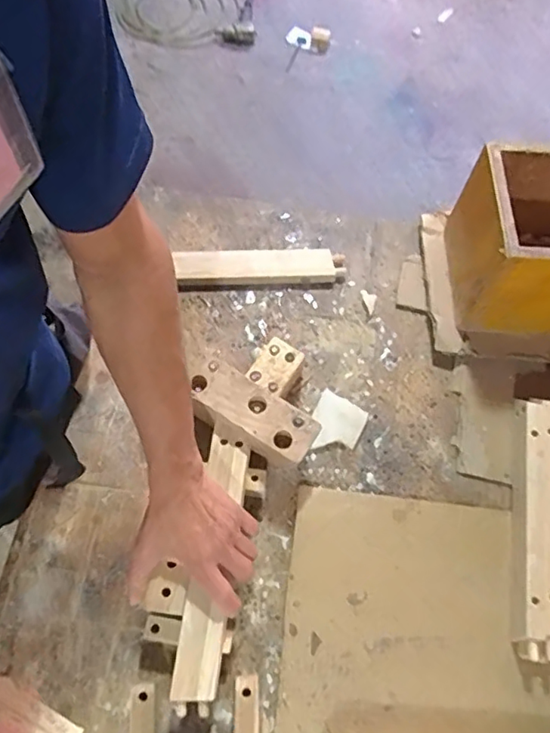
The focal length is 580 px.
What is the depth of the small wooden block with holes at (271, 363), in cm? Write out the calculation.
Opposite edges: (290, 344), (263, 389)
Real size ≈ 6.4 cm
Size in pixels = √((290 − 263)² + (389 − 344)²) = 52 px
Distance = focal length × real size / size in pixels = 580 × 6.4 / 52 = 71.4 cm
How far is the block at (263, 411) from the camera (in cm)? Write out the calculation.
Opposite edges: (190, 375), (309, 451)
Real size ≈ 16.6 cm
Size in pixels = √((309 − 190)² + (451 − 375)²) = 141 px
Distance = focal length × real size / size in pixels = 580 × 16.6 / 141 = 68.3 cm
